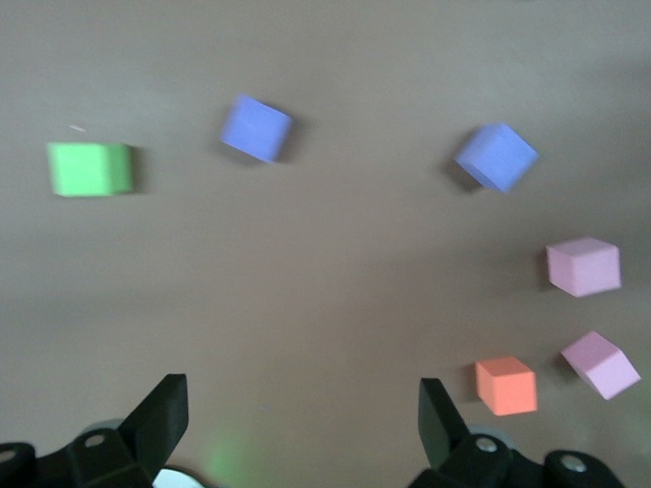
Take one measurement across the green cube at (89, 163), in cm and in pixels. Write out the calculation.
Real size ≈ 6.2 cm
Opposite edges: (89, 143), (91, 195)
Size in pixels = √((91 - 89)² + (195 - 143)²) = 52 px
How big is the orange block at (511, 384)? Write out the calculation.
Real size ≈ 8.8 cm
Opposite edges: (477, 389), (535, 382)
Size in pixels = √((535 - 477)² + (389 - 382)²) = 58 px
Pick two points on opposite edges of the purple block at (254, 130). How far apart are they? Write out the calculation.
Real size ≈ 5.9 cm
Opposite edges: (245, 151), (267, 105)
Size in pixels = √((267 - 245)² + (151 - 105)²) = 51 px
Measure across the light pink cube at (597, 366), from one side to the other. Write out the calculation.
Real size ≈ 6.3 cm
Opposite edges: (583, 378), (619, 350)
Size in pixels = √((619 - 583)² + (378 - 350)²) = 46 px
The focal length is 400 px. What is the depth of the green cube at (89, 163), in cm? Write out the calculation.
Distance = focal length × real size / size in pixels = 400 × 6.2 / 52 = 47.7 cm
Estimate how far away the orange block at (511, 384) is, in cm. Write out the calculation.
Distance = focal length × real size / size in pixels = 400 × 8.8 / 58 = 60.7 cm
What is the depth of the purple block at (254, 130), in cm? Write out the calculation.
Distance = focal length × real size / size in pixels = 400 × 5.9 / 51 = 46.3 cm
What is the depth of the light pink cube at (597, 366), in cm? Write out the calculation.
Distance = focal length × real size / size in pixels = 400 × 6.3 / 46 = 54.8 cm
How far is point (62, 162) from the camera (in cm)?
47.1
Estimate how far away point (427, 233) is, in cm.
56.4
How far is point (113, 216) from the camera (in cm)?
53.5
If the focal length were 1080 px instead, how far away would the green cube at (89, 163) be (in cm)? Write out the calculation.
Distance = focal length × real size / size in pixels = 1080 × 6.2 / 52 = 128.8 cm
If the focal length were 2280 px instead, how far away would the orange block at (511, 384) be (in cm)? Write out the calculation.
Distance = focal length × real size / size in pixels = 2280 × 8.8 / 58 = 345.9 cm
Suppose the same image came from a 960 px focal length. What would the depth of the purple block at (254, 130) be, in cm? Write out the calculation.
Distance = focal length × real size / size in pixels = 960 × 5.9 / 51 = 111.1 cm
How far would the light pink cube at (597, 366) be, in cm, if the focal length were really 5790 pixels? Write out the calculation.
Distance = focal length × real size / size in pixels = 5790 × 6.3 / 46 = 793.0 cm
